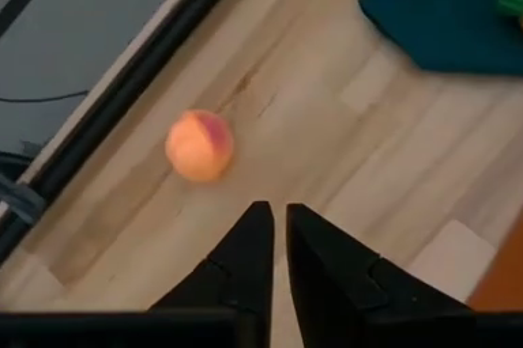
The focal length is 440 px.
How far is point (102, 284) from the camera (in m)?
0.365
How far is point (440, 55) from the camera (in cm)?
31.6
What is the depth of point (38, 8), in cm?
143.6
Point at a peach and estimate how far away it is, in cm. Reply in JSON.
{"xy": [199, 147], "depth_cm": 31.7}
